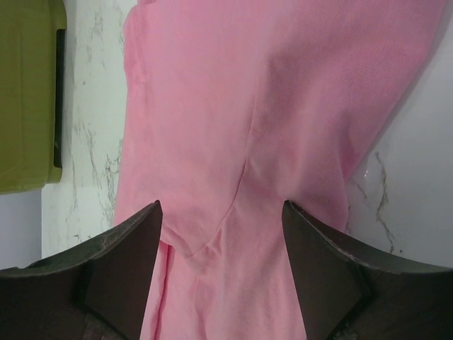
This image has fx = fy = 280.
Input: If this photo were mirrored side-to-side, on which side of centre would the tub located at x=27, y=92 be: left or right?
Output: right
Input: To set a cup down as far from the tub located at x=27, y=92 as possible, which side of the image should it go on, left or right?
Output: right
